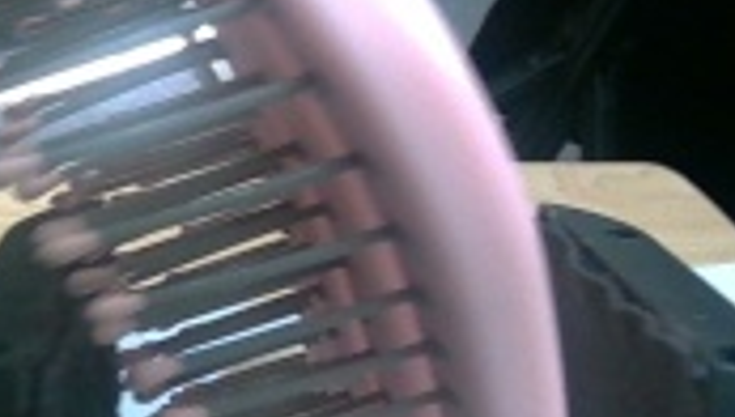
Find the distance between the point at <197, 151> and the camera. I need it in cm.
Estimated at 7.3 centimeters.
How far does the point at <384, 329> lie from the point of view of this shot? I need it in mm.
That's 73 millimeters.
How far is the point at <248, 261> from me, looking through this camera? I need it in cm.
Approximately 7.4 centimeters.
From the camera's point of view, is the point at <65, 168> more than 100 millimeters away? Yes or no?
no
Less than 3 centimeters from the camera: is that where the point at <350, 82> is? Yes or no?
no
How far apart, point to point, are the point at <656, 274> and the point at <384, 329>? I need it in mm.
Roughly 35 millimeters.
